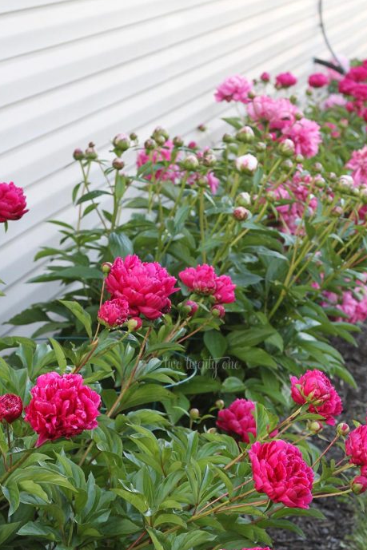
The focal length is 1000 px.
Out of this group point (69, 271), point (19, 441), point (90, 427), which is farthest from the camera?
point (69, 271)

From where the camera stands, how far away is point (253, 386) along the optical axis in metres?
2.77

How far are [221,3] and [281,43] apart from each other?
1.16m

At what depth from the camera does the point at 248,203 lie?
8.25 ft

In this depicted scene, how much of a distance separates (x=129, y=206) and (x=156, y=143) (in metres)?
0.40

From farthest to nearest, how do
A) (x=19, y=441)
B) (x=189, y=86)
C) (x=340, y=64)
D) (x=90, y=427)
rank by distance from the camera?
1. (x=340, y=64)
2. (x=189, y=86)
3. (x=19, y=441)
4. (x=90, y=427)

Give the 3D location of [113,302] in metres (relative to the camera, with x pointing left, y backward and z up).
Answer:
(0.11, -1.60, -0.04)

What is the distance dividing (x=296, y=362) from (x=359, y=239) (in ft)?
1.86

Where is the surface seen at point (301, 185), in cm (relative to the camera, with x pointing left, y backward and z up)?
(-41, -351, 31)

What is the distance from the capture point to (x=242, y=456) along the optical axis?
5.65 ft

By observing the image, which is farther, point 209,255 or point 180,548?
point 209,255

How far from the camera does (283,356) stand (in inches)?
115

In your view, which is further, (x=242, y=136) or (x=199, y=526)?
(x=242, y=136)

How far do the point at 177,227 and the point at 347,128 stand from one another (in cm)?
242

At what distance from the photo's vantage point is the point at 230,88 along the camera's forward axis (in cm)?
396

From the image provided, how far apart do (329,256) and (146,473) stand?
1.47 meters

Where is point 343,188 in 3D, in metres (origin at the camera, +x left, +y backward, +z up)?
(-0.46, -2.87, 0.25)

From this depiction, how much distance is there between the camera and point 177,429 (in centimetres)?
222

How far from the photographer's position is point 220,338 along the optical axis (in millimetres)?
2787

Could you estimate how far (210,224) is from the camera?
3320mm

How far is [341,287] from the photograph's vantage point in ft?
11.3

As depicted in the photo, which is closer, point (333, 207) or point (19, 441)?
point (19, 441)

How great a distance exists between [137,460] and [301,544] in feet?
4.56
